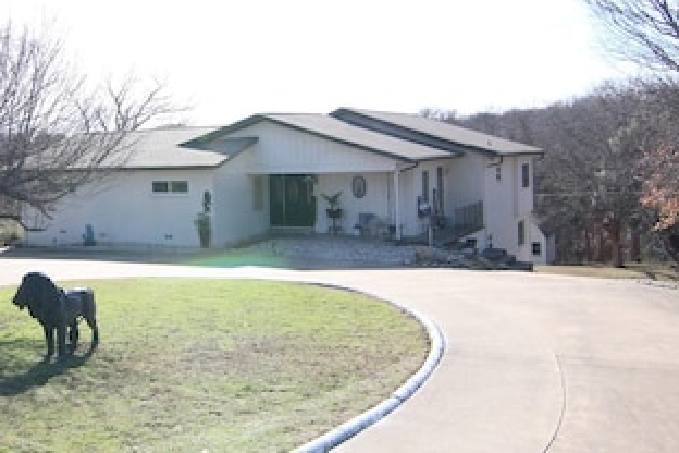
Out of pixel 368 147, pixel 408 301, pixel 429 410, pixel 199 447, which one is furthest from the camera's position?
pixel 368 147

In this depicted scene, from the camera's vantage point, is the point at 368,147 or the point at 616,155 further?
the point at 616,155

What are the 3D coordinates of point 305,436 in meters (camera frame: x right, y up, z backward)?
(-0.30, -1.70, -6.70)

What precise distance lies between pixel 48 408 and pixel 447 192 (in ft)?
77.1

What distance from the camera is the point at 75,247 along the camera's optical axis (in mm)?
25792

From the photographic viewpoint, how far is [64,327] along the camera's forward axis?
30.8 feet

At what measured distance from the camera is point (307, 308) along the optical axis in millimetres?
12802

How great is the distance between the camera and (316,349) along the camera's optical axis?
993cm

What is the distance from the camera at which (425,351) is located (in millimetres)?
9996

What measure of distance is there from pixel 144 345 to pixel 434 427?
14.0 feet

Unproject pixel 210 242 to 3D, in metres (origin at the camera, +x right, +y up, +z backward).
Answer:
(-3.96, -0.50, -24.25)

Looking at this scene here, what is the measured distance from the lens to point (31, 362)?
9222 millimetres

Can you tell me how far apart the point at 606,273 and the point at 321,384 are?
19684mm

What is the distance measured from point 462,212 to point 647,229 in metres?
14.7

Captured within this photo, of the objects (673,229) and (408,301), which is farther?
(673,229)

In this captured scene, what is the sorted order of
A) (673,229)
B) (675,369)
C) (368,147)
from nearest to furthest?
(675,369) → (368,147) → (673,229)

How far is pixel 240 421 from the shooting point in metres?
7.13

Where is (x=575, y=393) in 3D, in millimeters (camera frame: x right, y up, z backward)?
(2227, -1593, -8408)

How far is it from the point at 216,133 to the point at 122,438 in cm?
2087

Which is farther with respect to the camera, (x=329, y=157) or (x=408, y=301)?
(x=329, y=157)

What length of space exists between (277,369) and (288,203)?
18.4 meters

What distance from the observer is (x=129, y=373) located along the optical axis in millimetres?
8677

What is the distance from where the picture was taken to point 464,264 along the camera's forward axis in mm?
21902
